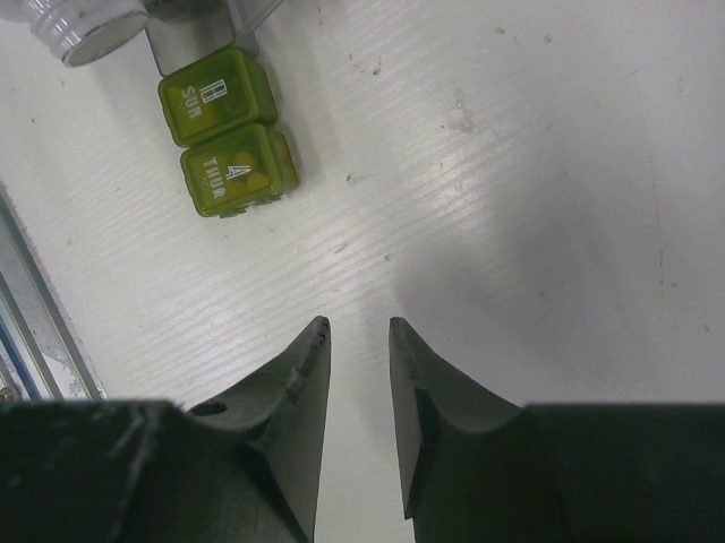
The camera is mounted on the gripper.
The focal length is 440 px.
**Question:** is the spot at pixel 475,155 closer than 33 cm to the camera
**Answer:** Yes.

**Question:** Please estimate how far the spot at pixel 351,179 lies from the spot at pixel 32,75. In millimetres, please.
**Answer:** Approximately 183 mm.

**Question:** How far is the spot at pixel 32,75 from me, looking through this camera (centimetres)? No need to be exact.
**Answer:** Approximately 23 cm.

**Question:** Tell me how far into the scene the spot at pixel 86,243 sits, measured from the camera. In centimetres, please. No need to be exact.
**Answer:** Approximately 23 cm.

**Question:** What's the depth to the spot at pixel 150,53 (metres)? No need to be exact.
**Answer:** Approximately 0.20 m.

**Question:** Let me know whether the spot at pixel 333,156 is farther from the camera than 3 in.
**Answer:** Yes.

